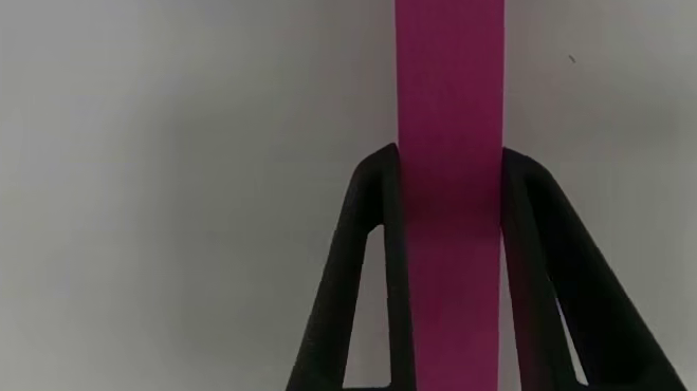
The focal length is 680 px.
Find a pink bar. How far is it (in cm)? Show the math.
Position in the image: (450, 36)
Edges: (398, 149), (502, 149)
Apparent size = 502 - 398 = 104 px
Physical size: about 1.7 cm
Distance from the camera = focal length * physical size / apparent size = 680 * 1.7 / 104 = 11.1 cm
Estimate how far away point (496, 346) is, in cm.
12.2
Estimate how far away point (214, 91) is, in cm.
13.4
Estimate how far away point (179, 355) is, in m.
0.14
